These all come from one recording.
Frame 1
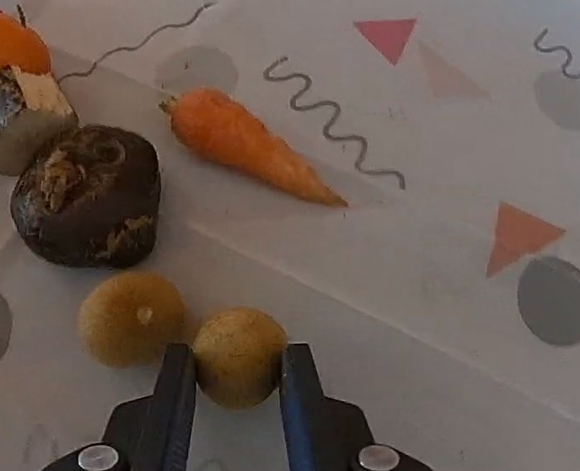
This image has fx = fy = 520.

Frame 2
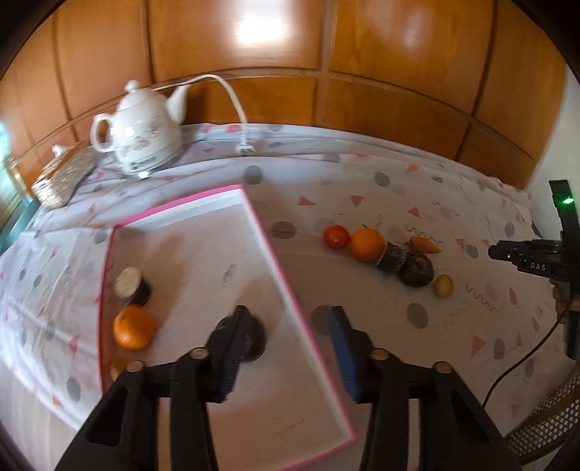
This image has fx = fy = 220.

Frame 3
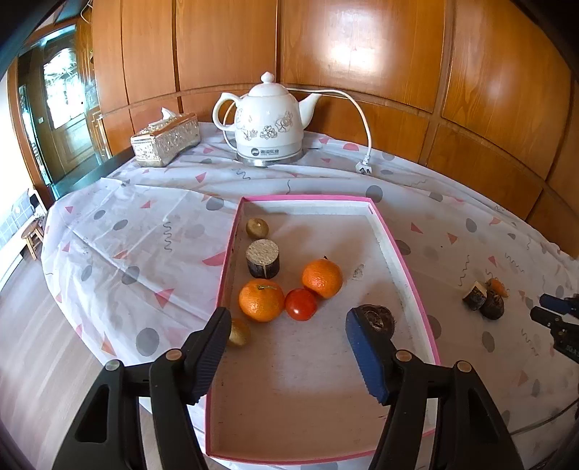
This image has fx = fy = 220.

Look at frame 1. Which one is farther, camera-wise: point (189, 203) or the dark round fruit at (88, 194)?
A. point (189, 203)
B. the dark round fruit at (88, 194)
A.
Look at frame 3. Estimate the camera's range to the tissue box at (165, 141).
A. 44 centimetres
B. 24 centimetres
A.
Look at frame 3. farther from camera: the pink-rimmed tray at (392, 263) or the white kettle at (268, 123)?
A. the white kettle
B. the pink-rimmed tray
A.
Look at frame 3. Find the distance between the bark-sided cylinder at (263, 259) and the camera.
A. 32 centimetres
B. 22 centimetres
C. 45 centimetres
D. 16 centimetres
B.
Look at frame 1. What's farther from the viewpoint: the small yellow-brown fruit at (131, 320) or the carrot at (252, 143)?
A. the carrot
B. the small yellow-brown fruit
A.
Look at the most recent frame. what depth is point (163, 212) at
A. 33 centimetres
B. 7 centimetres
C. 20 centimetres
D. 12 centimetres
A.
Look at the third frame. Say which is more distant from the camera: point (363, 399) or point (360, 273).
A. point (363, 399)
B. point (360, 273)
B.
